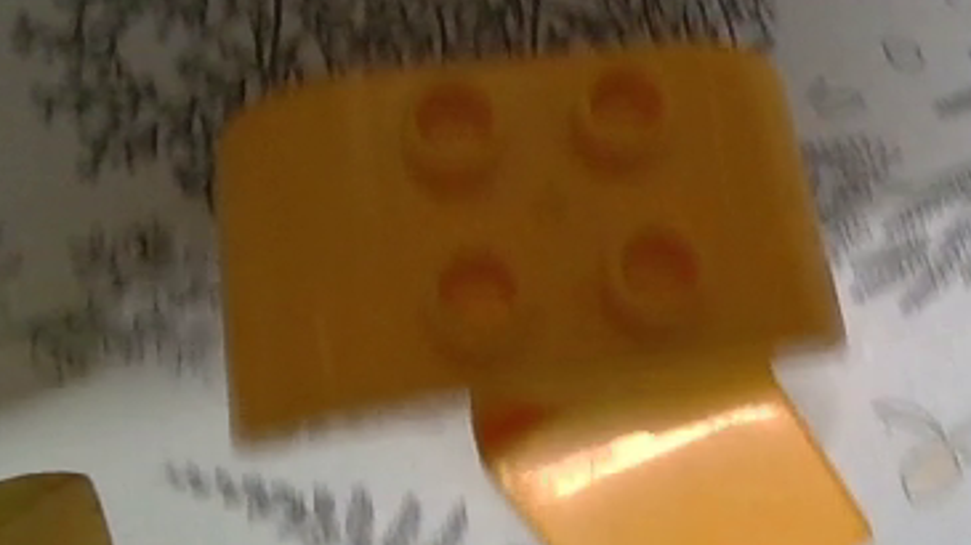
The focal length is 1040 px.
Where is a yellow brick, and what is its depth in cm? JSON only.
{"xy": [440, 227], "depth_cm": 9.3}
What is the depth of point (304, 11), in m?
0.11
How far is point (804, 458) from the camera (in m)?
0.12
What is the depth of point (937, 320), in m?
0.14
